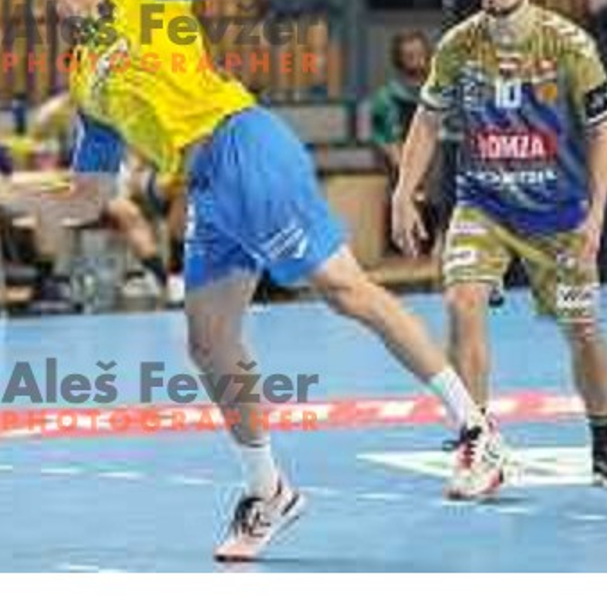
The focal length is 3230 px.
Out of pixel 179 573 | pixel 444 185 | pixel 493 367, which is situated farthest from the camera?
pixel 444 185

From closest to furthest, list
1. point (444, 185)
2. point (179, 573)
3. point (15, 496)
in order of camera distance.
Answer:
point (179, 573) → point (15, 496) → point (444, 185)

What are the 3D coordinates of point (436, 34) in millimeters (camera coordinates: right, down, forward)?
(922, -1869, 22461)

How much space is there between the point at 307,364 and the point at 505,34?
5.02 m

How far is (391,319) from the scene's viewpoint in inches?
407

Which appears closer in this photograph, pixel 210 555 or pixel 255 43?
pixel 210 555

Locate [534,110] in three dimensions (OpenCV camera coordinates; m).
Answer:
(0.84, -0.71, 11.79)

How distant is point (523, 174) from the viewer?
11.8 m

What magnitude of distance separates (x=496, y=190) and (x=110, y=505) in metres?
1.84

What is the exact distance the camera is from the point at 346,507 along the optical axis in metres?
11.8

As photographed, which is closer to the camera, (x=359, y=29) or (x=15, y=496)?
(x=15, y=496)

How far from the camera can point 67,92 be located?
20.2 m

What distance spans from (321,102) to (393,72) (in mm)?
701

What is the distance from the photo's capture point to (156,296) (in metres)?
19.2

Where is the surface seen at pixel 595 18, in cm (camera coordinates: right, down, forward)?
(199, -194, 2201)

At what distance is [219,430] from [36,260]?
17.5 feet

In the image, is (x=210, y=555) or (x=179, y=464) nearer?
(x=210, y=555)

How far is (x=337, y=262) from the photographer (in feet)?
33.9

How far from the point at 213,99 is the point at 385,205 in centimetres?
1016

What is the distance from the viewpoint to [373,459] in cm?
1314

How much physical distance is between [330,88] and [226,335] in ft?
36.9

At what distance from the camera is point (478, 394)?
11.8 meters

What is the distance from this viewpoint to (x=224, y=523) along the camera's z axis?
11454mm
